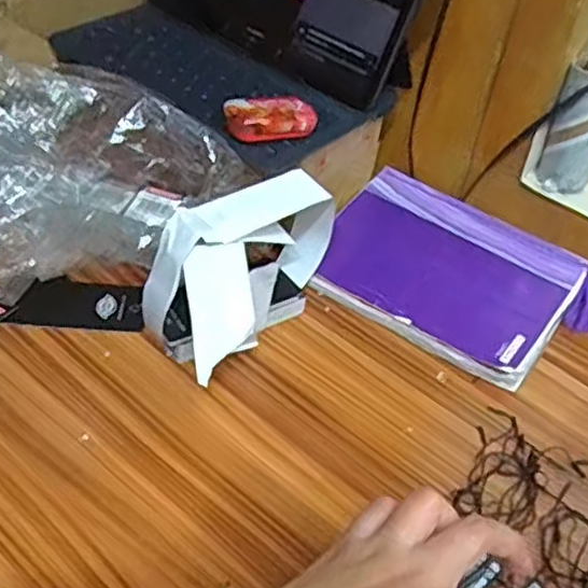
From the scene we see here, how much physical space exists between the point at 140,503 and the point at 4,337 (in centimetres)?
17.1

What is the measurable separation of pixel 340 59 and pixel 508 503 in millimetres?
368

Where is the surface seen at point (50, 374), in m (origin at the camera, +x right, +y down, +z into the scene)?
(-0.171, 0.056, 0.508)

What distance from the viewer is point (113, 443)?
0.473m

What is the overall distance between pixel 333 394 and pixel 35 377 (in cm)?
21.0

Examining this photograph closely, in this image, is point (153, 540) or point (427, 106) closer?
point (153, 540)

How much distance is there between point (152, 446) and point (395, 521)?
20.0 centimetres

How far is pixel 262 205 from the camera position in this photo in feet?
1.681

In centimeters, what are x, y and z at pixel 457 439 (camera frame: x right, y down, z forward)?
(11.2, 10.0, 49.7)

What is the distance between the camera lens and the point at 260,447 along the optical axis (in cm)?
48.7

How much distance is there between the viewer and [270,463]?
481mm

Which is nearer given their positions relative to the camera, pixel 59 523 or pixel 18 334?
pixel 59 523

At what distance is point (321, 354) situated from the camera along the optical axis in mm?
547

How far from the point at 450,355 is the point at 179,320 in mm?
203

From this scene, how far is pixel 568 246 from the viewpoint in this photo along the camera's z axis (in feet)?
1.972

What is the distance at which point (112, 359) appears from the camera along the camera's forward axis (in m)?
0.524

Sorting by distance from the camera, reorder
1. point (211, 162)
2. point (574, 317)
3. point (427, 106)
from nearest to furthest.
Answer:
1. point (211, 162)
2. point (574, 317)
3. point (427, 106)

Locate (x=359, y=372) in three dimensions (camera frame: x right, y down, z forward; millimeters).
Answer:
(48, 58, 539)

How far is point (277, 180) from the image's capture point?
534 millimetres

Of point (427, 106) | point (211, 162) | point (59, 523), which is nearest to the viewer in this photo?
point (59, 523)

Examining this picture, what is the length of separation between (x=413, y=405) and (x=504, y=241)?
196 mm

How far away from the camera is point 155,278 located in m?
0.512
